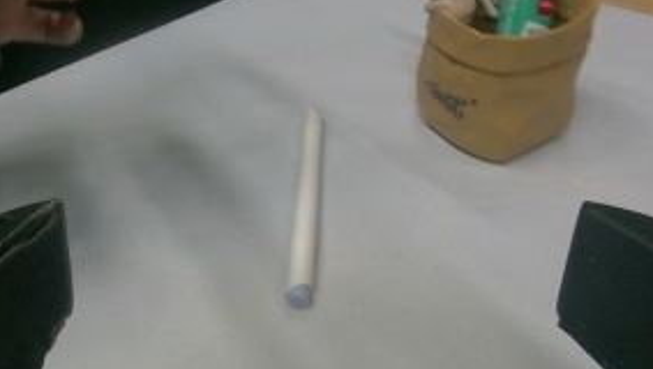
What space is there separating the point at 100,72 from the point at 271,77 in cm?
16.6

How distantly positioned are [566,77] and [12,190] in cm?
34.1

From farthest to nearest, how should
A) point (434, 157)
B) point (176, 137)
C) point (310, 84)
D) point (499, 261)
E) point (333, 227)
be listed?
point (310, 84) → point (176, 137) → point (434, 157) → point (333, 227) → point (499, 261)

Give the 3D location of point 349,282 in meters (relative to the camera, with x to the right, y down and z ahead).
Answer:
(0.010, 0.046, 0.240)

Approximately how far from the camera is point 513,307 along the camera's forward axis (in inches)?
8.78

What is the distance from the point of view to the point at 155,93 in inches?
15.35

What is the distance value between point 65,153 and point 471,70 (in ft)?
0.91

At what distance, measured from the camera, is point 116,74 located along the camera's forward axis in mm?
423

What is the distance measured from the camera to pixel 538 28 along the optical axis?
26.2 cm

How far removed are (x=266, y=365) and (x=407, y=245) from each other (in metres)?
0.09

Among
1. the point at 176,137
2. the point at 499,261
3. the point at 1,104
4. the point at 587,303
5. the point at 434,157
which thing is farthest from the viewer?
the point at 1,104

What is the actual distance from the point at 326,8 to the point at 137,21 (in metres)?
0.20

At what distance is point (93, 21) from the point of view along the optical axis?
19.02 inches

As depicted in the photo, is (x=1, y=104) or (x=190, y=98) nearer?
(x=190, y=98)

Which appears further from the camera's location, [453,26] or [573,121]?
[573,121]

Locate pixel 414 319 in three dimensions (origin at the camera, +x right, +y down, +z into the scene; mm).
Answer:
(37, 59, 223)

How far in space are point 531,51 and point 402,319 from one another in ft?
0.44

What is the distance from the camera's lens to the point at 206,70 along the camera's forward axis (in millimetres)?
406

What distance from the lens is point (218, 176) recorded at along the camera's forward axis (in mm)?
308

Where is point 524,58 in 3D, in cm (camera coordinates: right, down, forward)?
(9.0, -5.8, 24.3)

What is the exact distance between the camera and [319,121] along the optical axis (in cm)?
32.2

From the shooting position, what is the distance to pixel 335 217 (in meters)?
0.27

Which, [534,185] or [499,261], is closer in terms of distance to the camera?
[499,261]
